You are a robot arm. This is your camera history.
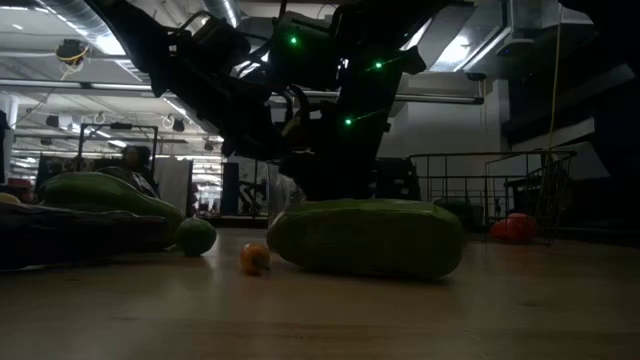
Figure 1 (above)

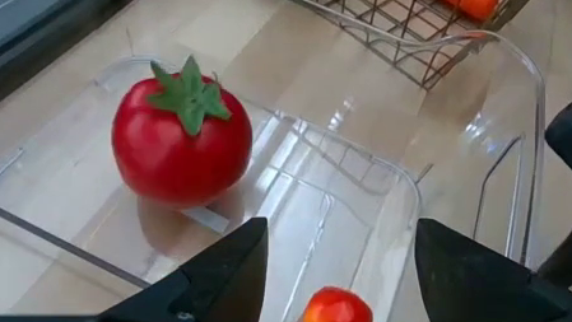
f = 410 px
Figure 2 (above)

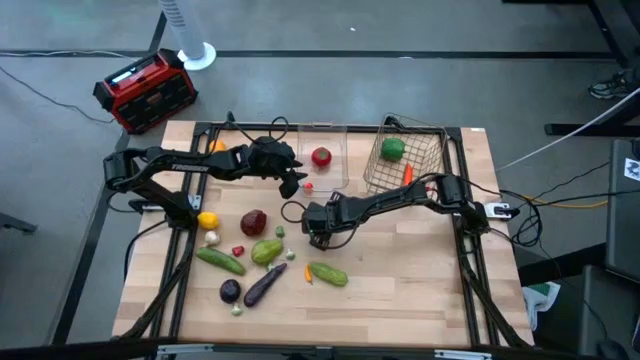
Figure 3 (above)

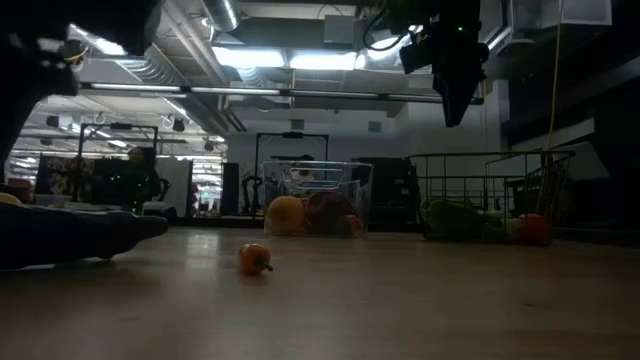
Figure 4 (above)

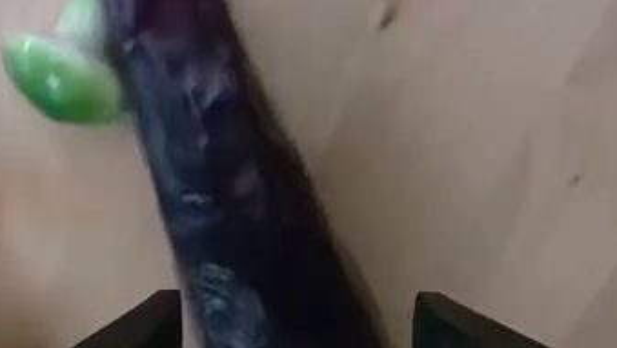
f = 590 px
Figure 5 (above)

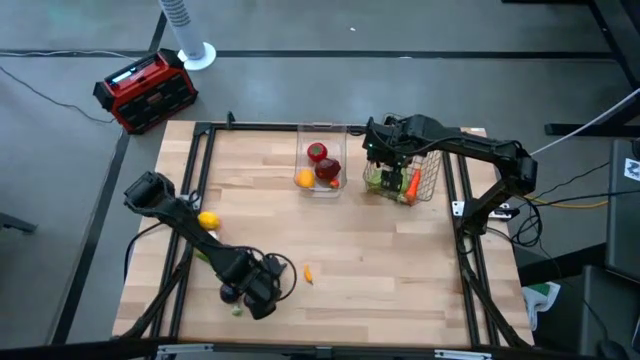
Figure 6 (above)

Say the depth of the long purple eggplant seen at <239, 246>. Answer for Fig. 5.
about 122 millimetres

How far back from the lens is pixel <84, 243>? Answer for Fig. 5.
about 153 millimetres

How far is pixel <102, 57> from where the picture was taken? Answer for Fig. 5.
about 122 millimetres

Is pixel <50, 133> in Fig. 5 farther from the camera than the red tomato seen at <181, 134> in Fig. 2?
no

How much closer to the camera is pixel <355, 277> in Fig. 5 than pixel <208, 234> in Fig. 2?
59 millimetres

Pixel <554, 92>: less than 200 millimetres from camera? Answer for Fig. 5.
yes

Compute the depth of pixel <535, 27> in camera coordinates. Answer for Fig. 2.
about 394 millimetres

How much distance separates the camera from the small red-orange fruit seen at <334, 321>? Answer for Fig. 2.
about 183 millimetres

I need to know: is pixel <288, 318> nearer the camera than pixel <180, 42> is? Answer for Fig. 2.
yes

